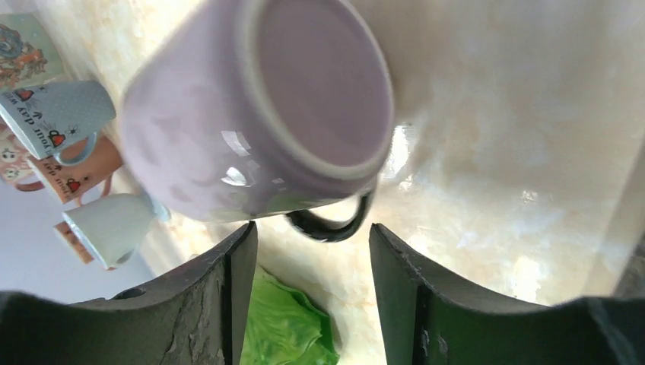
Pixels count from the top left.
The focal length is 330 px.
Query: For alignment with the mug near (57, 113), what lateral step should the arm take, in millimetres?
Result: left by 263 millimetres
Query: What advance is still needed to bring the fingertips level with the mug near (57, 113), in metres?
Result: 0.186 metres
